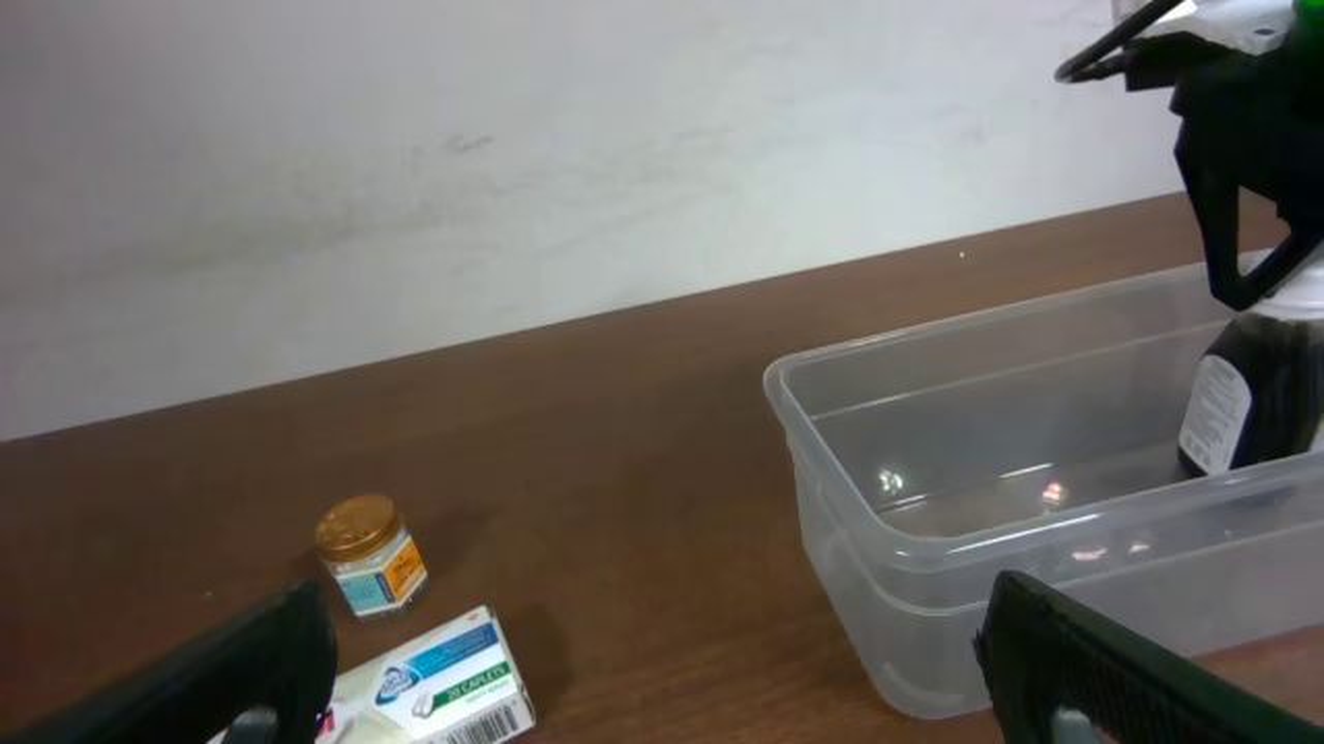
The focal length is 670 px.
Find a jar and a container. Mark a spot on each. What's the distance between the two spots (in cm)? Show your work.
Jar: at (365, 544), depth ~ 31.3 cm
Container: at (981, 424), depth ~ 33.5 cm
Offset in the image plane ~ 30.4 cm
Depth offset = 33.5 - 31.3 = 2.2 cm
Straight-line distance = sqrt(offset in the image plane**2 + depth offset**2) = sqrt(30.4**2 + 2.2**2) = 30.5 cm
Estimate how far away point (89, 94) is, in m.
0.47
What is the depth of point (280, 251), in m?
0.55
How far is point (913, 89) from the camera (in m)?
0.58
